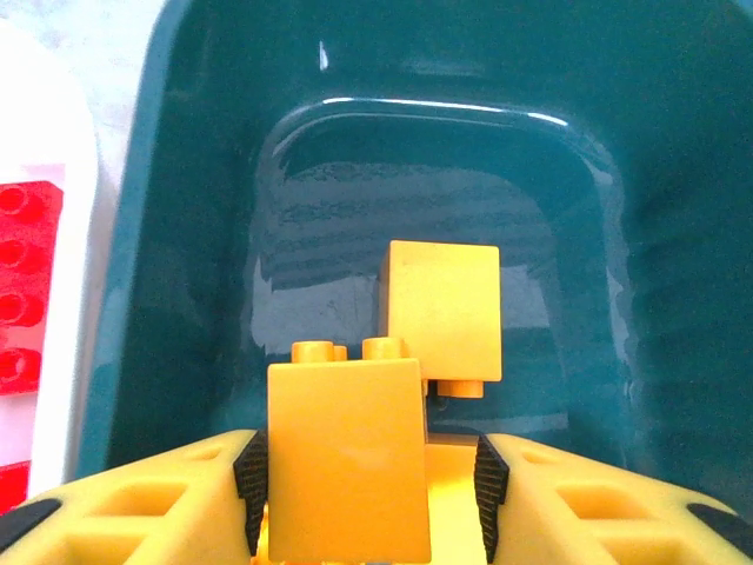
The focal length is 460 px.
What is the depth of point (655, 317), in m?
0.157
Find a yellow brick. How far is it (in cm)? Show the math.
Pixel: (440, 287)
Endpoints: (441, 244), (441, 379)
Apparent size = 379 - 244 = 135 px
Actual size ~ 3.7 cm
Distance = focal length * actual size / apparent size = 460 * 3.7 / 135 = 12.6 cm
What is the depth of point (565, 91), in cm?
16.6
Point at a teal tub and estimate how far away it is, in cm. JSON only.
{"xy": [573, 135], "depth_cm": 17.4}
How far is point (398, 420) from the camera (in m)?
0.091
